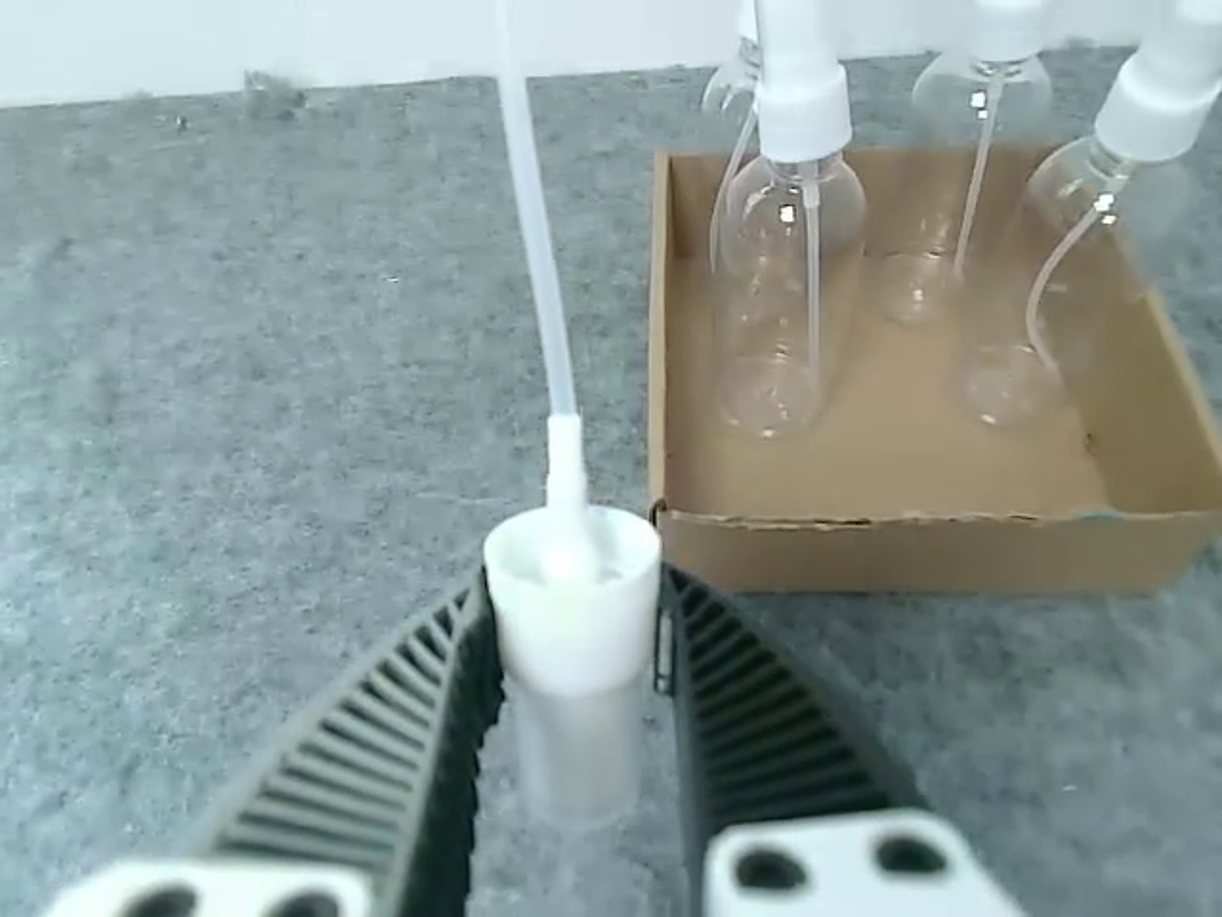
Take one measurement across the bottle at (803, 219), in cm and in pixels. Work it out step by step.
Real size ≈ 4.5 cm
Opposite edges: (721, 213), (863, 224)
Size in pixels = √((863 - 721)² + (224 - 213)²) = 142 px
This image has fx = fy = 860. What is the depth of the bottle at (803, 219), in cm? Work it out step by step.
Depth = focal length · real size / size in pixels = 860 · 4.5 / 142 = 27.3 cm
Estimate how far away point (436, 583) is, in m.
0.29
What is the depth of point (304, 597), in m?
0.29
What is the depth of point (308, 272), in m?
0.38
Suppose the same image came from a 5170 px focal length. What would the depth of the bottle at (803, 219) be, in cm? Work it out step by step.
Depth = focal length · real size / size in pixels = 5170 · 4.5 / 142 = 163.8 cm
